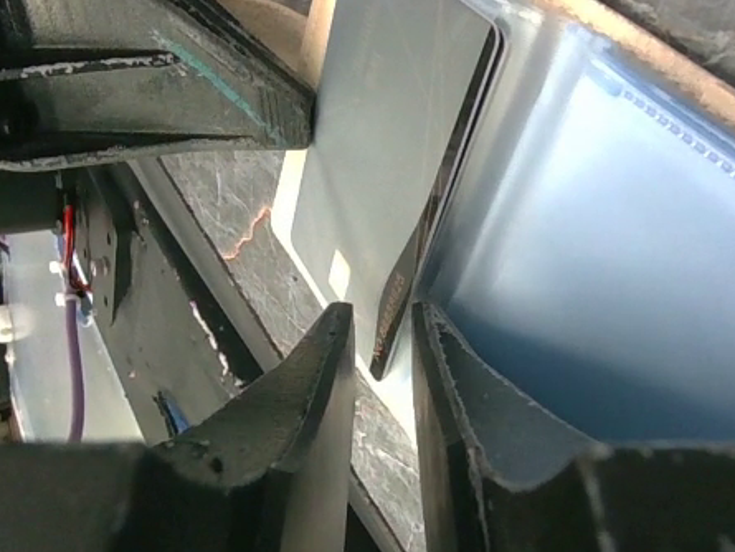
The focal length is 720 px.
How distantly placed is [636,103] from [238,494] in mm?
83

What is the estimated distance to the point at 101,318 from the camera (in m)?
0.399

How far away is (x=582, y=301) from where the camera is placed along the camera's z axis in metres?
0.114

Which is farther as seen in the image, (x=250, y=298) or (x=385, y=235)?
(x=250, y=298)

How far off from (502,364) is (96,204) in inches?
11.13

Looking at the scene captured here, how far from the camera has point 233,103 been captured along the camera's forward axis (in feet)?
0.555

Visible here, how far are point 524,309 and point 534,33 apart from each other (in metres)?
0.047

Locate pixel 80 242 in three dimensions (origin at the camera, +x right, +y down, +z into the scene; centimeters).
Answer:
(-15.9, -1.9, 40.1)

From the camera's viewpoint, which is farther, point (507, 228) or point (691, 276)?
point (507, 228)

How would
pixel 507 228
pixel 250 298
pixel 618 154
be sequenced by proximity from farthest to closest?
pixel 250 298 > pixel 507 228 > pixel 618 154

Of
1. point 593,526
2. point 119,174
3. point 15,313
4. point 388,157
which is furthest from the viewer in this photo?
point 15,313

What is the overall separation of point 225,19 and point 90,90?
37 millimetres

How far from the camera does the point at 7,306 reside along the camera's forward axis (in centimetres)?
77.9

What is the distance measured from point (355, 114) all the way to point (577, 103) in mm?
62

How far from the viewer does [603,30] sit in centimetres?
10.7

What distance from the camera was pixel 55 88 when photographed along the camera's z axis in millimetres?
174

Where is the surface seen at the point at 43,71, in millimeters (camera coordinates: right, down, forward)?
(-75, -47, 165)

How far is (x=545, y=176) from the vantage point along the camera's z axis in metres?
0.117

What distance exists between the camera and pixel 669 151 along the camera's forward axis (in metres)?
0.098

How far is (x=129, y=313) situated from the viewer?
1.168 feet

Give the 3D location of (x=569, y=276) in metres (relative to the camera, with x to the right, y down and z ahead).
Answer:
(0.033, 0.000, 0.116)

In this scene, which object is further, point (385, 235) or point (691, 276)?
point (385, 235)

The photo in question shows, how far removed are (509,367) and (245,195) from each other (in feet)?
0.420
